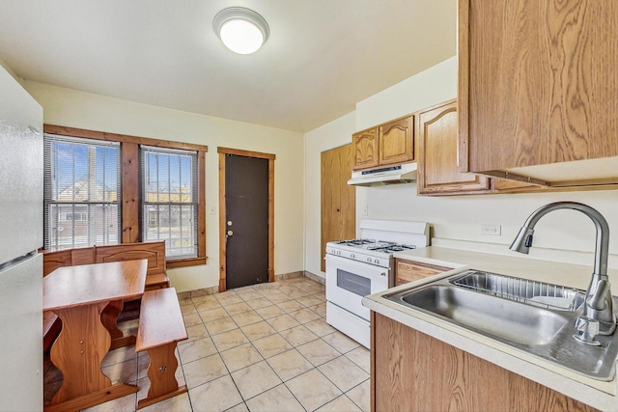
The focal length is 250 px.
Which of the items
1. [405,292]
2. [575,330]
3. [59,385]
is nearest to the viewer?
[575,330]

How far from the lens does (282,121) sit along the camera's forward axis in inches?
157

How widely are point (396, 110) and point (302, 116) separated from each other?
1455 mm

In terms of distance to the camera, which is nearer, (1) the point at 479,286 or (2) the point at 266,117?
(1) the point at 479,286

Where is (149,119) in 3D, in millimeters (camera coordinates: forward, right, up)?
(3352, -2130, 1158)

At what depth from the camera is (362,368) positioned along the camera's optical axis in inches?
81.7

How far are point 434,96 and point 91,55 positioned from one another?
3.22 metres

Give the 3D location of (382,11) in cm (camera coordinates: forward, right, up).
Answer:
(177, 52, 137)

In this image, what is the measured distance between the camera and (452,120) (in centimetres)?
205

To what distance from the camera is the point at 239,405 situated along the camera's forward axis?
1.69 meters

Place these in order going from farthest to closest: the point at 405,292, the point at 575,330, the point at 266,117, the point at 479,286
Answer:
the point at 266,117 > the point at 479,286 > the point at 405,292 > the point at 575,330

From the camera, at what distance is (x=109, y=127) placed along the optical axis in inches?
123

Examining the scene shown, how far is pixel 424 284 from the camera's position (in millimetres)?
1247

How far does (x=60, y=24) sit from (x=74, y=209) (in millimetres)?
1977

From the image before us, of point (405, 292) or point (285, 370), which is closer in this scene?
point (405, 292)

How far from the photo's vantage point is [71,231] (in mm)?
2932

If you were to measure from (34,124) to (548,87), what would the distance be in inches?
62.6

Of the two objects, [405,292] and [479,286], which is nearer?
[405,292]

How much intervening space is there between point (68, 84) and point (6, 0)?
135 centimetres

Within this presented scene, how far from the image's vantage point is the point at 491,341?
74 centimetres

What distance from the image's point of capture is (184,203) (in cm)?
363

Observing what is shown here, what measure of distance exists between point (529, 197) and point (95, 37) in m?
3.67

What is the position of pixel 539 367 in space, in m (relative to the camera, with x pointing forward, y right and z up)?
(0.64, 0.59, -0.41)
